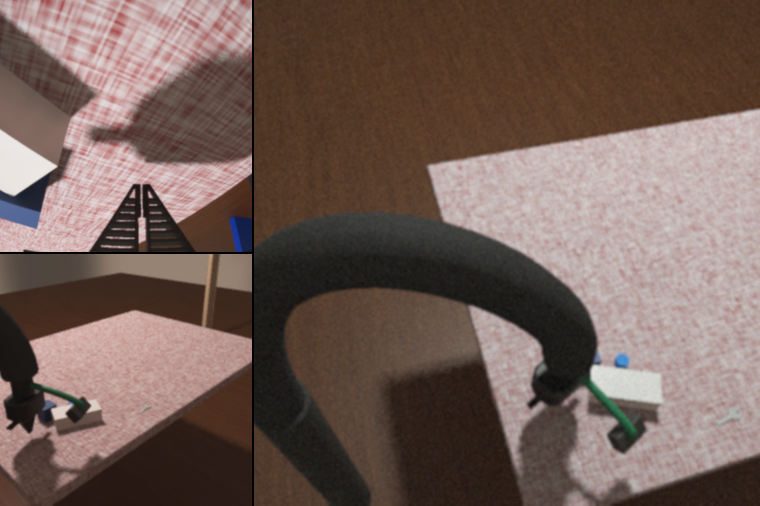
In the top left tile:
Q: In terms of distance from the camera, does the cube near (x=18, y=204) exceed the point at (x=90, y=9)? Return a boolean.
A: true
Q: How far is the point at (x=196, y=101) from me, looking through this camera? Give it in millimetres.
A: about 104 mm
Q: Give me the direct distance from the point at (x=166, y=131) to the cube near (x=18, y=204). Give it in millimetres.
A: about 97 mm
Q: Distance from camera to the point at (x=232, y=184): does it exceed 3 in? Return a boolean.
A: true
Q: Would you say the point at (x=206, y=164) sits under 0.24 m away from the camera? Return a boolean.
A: true
